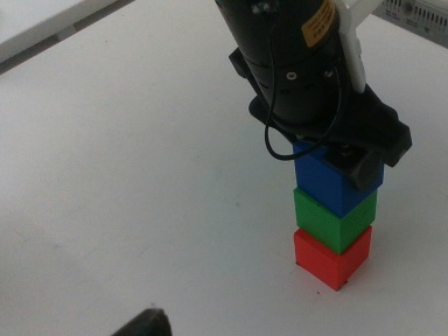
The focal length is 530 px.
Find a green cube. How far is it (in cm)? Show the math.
Location: (335, 231)
Opposite edges: (296, 220), (370, 223)
Span in pixels = sqrt((370 - 296)^2 + (223 - 220)^2) = 74 px
True span ≈ 6.1 cm
Depth = focal length * true span / span in pixels = 530 * 6.1 / 74 = 43.7 cm
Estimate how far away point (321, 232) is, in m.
0.432
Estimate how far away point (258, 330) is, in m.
0.456
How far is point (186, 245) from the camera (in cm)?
51.0
